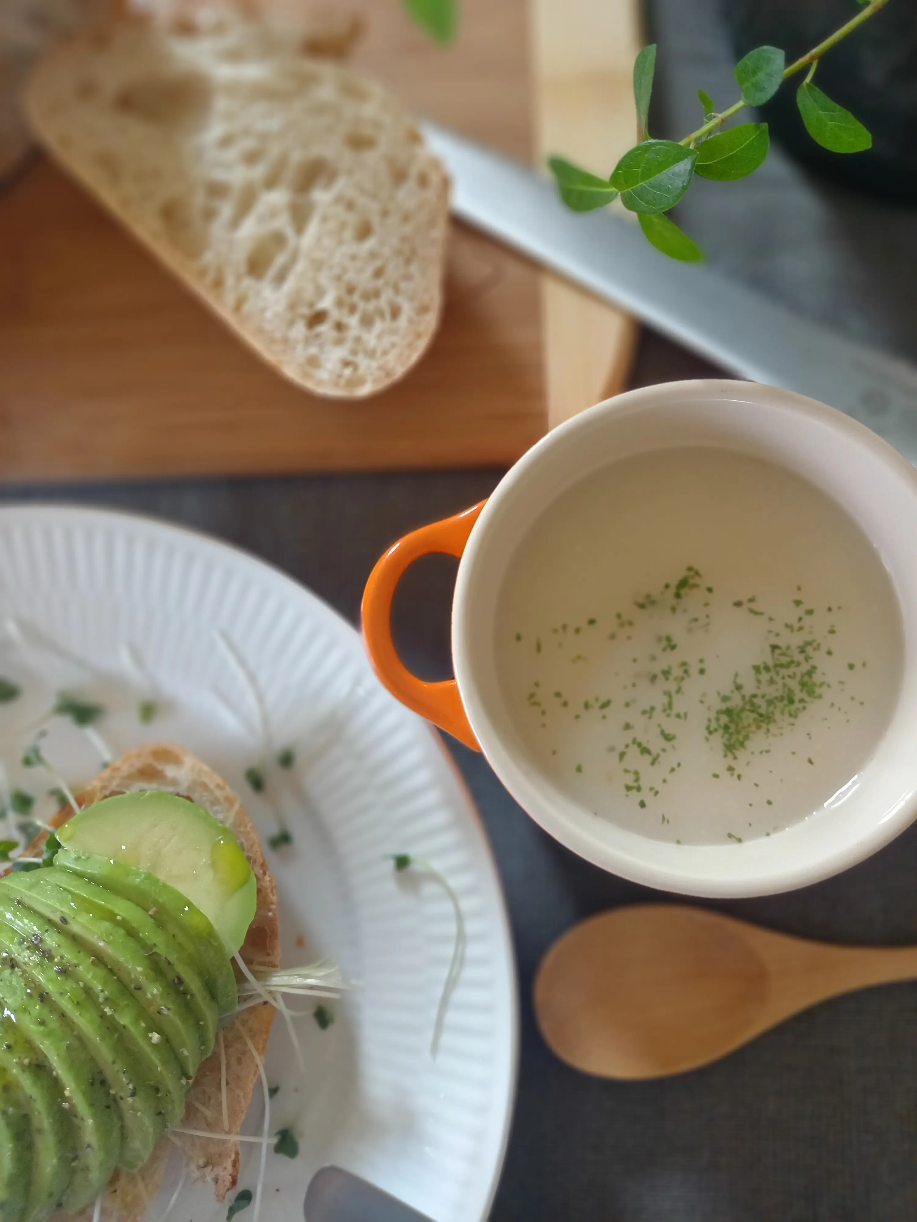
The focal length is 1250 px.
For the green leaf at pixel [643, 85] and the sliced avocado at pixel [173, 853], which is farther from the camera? the sliced avocado
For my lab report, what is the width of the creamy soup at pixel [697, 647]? 9.4 centimeters
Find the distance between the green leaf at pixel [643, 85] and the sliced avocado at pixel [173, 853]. 20.0 centimeters
